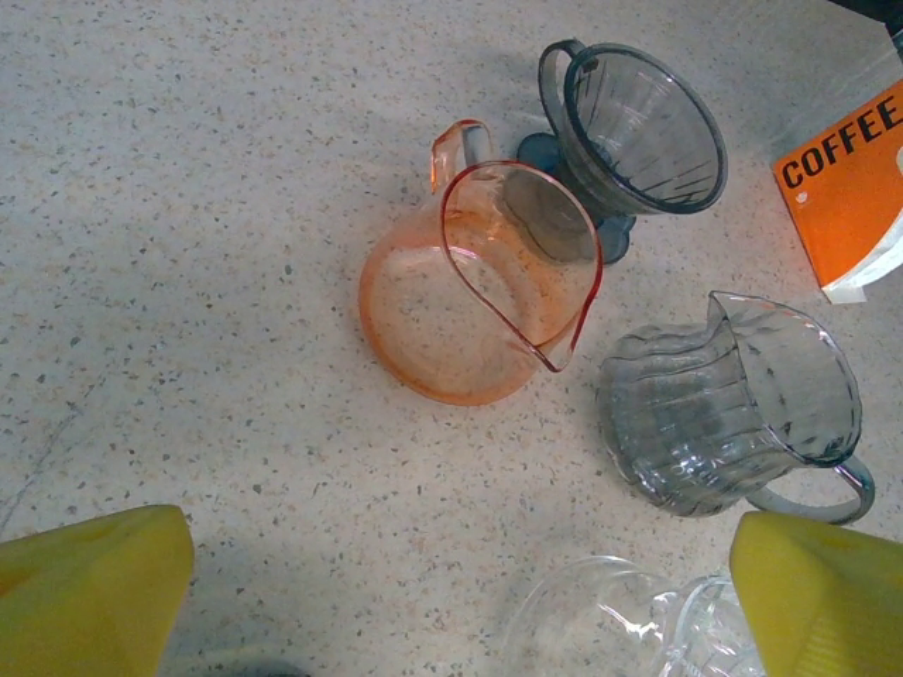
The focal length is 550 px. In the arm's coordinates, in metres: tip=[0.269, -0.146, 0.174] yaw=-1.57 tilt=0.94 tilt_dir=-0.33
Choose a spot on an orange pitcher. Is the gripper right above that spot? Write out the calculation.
Orange pitcher: pixel (446, 313)
Spot straight below the gripper: (302, 552)
Offset right in the image ≈ 0.062 m
Offset up in the image ≈ 0.122 m
Image right, in the arm's axes = (cos(yaw), sin(yaw)) = (cos(-1.57), sin(-1.57)) = (0.001, -1.000)
Image up, in the arm's axes = (-sin(yaw), cos(yaw)) = (1.000, 0.001)
Move = offset right * image right + offset up * image up = 0.062 * (0.001, -1.000) + 0.122 * (1.000, 0.001) = (0.122, -0.062) m
Goal = tip + move = (0.269, -0.146) + (0.122, -0.062) = (0.391, -0.208) m
Distance to move = sqrt(0.122^2 + (-0.062)^2) = 0.137 m
Lined up (within 0.02 m)? 0.137 >= 0.02, so no
